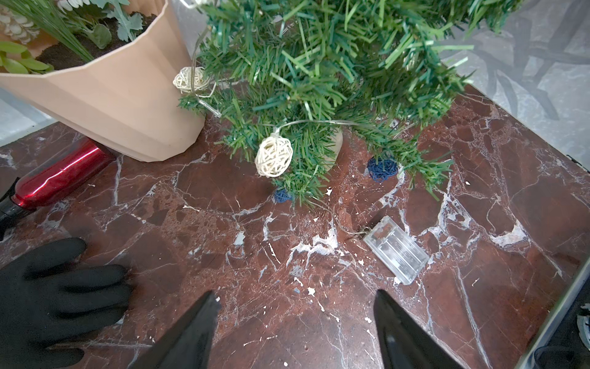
Would a small move of the gripper to the camera's left take it farther from the black glove at (56, 304)?
Answer:
no
Looking from the bottom of the picture upward, is the red spray bottle at (52, 181) seen later than the black glove at (56, 304)?
Answer:
yes
When packing items in order from the camera's right side to its left side, would the gripper be packed before the black glove at (56, 304)?
Answer:
yes
If a horizontal line swept up the image from its bottom edge, which would it touch first, the red spray bottle at (52, 181) or the black glove at (56, 304)?
Answer:
the black glove
Suppose you stand behind the camera facing the same way. Which shoulder, right or left, is the red spray bottle at (52, 181) farther from?
Answer:
right
